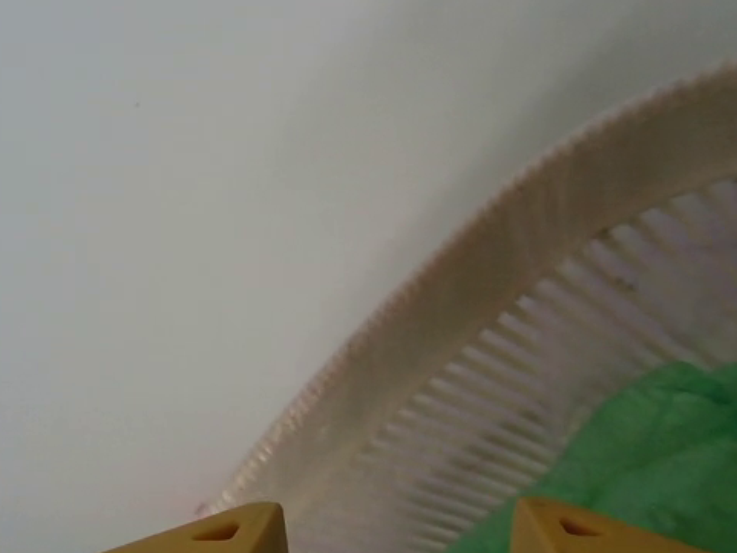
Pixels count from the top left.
Query: How far away from the viewer does the point at (x=43, y=423) sit? Tell me briefly.
Result: 420 mm or so.
Query: The point at (x=604, y=369) closer than 210 mm to the lens? Reply YES or NO.
Result: YES.
Query: is the camera less than 200 mm away from the point at (x=454, y=359)
Reply YES or NO.
Result: YES.
Query: which is nearer, the point at (x=529, y=35) or the point at (x=681, y=253)
Tell me briefly.
Result: the point at (x=681, y=253)
